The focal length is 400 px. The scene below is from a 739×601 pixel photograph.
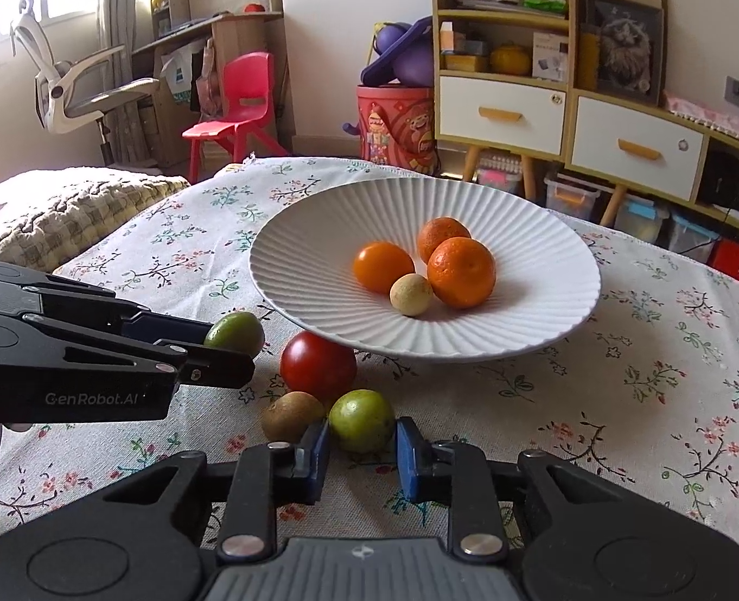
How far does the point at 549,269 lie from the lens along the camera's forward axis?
22.8cm

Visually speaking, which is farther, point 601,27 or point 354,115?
point 354,115

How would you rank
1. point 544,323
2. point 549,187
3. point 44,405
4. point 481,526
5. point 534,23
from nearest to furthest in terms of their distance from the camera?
point 481,526
point 44,405
point 544,323
point 534,23
point 549,187

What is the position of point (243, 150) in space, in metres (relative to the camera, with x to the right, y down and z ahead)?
(-0.405, -0.495, 1.209)

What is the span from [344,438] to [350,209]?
19.2 centimetres

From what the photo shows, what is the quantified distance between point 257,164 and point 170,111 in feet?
5.49

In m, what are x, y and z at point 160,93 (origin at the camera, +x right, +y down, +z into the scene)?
(-1.004, -1.033, 1.594)

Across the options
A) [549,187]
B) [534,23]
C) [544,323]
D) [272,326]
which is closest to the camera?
[544,323]

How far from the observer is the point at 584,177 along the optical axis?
38.88 inches

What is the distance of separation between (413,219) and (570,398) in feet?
0.56

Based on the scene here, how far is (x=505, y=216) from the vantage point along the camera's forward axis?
278 millimetres

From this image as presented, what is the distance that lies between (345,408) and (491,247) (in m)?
0.17

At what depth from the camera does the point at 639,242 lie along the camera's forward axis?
12.66 inches

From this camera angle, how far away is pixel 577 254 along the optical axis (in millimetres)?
225

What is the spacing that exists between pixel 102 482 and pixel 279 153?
53.03 inches

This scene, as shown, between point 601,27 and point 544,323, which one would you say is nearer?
point 544,323

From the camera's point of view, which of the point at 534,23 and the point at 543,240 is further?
the point at 534,23

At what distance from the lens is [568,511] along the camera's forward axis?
0.06m

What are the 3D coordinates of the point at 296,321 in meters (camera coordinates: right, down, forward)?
(-0.031, 0.009, 0.171)

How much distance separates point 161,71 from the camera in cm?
151.3

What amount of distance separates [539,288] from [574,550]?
188 mm

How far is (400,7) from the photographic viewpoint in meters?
1.13

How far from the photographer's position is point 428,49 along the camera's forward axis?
996mm
